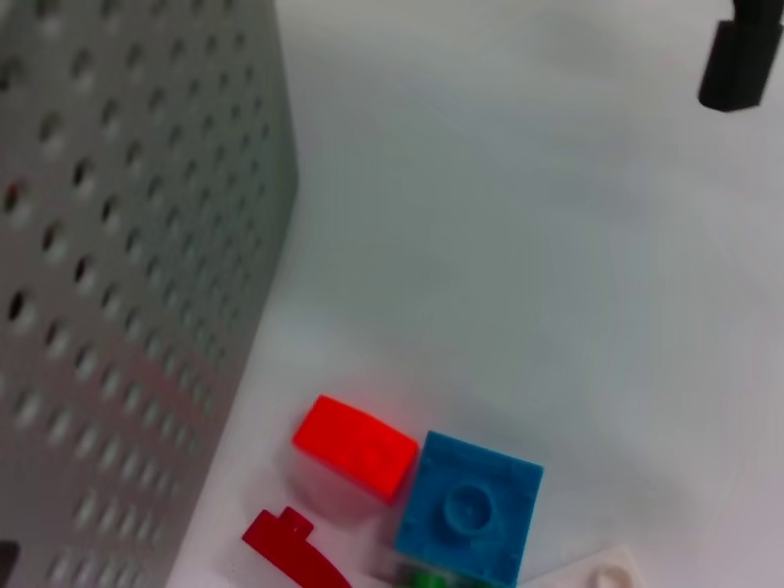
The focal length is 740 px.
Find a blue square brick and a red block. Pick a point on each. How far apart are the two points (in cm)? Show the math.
Blue square brick: pixel (469, 511), depth ≈ 19.4 cm
Red block: pixel (349, 440), depth ≈ 19.6 cm
Gap in the image plane ≈ 3.6 cm
Depth gap = 19.6 − 19.4 = 0.2 cm
Total distance = √(gap in the image plane² + depth gap²) = √(3.6² + 0.2²) = 3.6 cm
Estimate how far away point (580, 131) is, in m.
0.248
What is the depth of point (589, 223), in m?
0.235
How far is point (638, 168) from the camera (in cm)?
24.3
